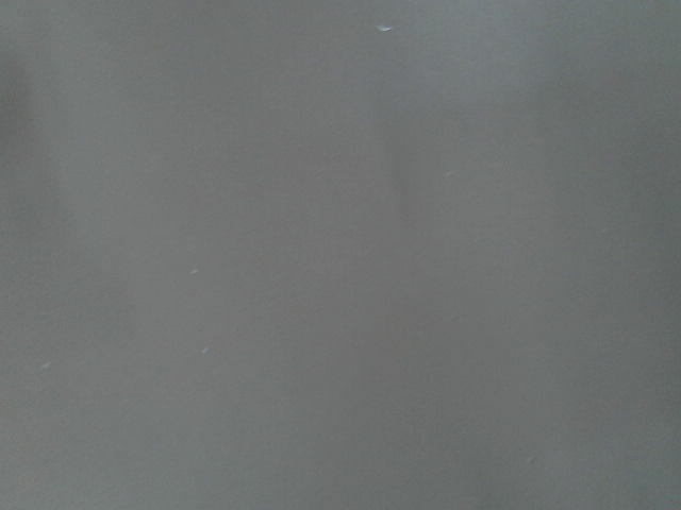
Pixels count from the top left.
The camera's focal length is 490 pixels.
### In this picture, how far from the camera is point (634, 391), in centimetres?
about 32.6 cm

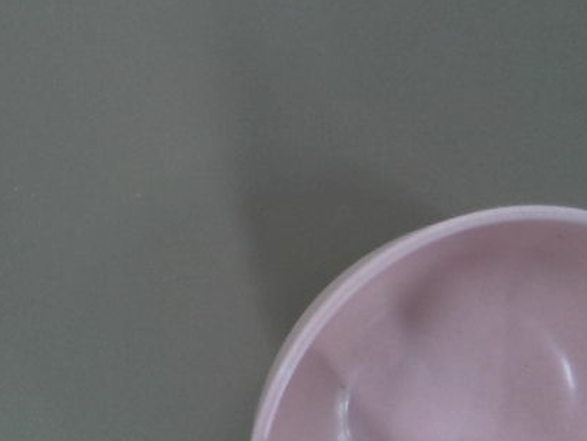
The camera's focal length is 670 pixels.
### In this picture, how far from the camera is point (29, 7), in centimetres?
about 18.0 cm

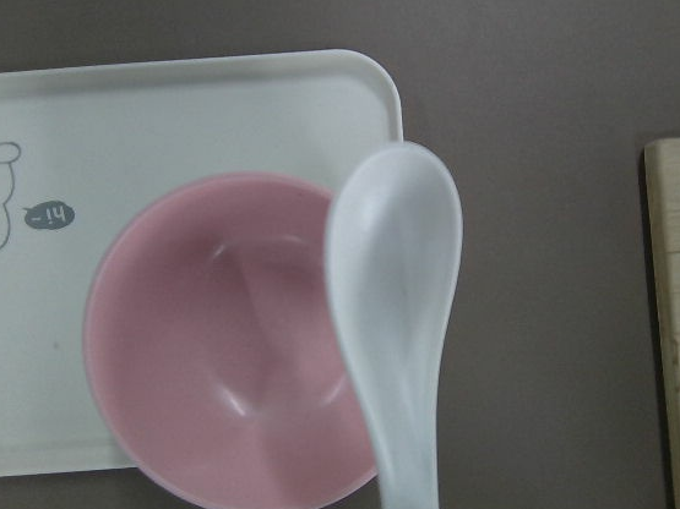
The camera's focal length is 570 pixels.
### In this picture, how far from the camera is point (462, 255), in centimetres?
about 31.9 cm

